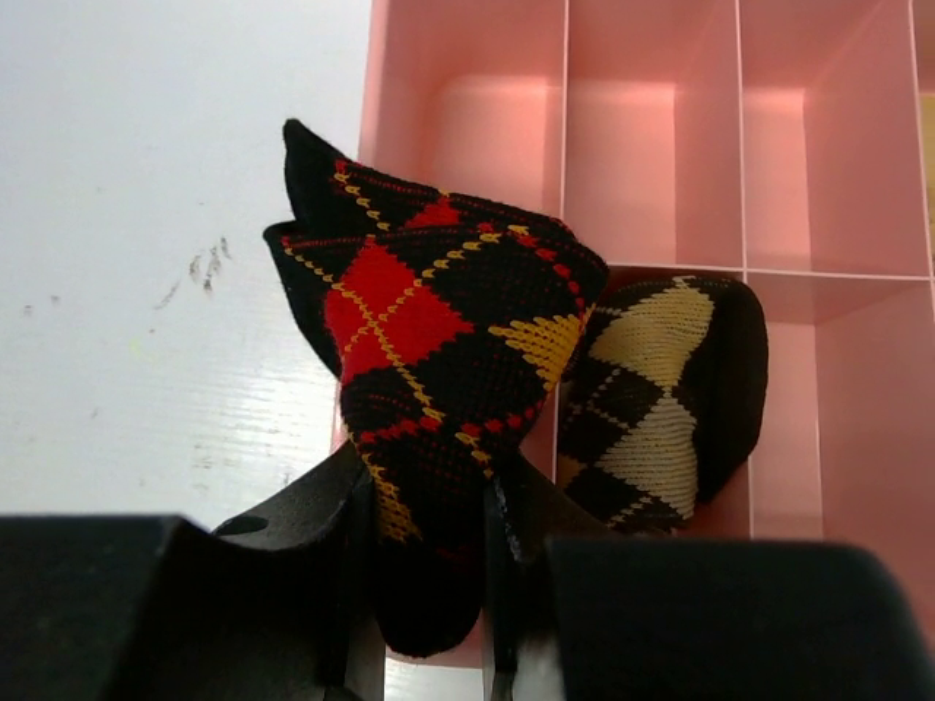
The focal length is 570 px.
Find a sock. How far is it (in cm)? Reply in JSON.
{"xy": [661, 422], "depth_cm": 17.8}
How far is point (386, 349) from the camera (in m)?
0.10
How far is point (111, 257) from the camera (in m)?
0.26
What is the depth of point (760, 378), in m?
0.18
